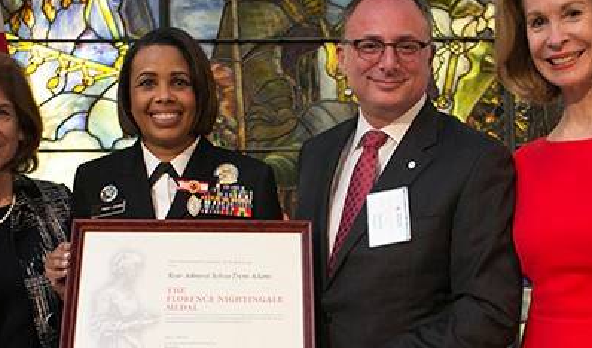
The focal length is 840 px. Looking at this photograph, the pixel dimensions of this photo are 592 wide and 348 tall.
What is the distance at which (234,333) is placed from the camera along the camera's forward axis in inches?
66.0

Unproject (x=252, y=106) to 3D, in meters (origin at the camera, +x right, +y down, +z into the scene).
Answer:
(-0.18, -0.28, 3.47)

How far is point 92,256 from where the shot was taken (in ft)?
5.67

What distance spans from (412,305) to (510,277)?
0.21 meters

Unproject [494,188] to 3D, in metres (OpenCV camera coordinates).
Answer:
(0.40, 0.03, 1.68)

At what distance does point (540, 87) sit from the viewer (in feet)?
6.02

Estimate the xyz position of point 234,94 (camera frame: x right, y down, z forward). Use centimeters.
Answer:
(-25, -33, 348)

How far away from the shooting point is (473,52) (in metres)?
3.52

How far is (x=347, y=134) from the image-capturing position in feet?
6.33

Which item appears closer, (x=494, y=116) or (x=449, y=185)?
(x=449, y=185)

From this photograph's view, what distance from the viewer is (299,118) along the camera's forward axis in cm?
348

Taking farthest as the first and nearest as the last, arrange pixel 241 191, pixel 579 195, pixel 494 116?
1. pixel 494 116
2. pixel 241 191
3. pixel 579 195

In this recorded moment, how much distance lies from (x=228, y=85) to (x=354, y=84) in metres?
1.70

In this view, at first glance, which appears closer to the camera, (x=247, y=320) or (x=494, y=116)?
(x=247, y=320)

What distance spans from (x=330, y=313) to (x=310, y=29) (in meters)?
1.99

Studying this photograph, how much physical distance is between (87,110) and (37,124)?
1469 millimetres

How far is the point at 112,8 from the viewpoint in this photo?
352 cm

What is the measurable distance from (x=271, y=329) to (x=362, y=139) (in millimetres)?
470

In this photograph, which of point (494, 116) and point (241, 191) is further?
point (494, 116)

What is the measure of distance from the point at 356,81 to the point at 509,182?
0.40 m

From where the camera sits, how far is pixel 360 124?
1.90 m

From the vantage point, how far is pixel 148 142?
77.8 inches

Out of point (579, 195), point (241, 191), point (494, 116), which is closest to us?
point (579, 195)
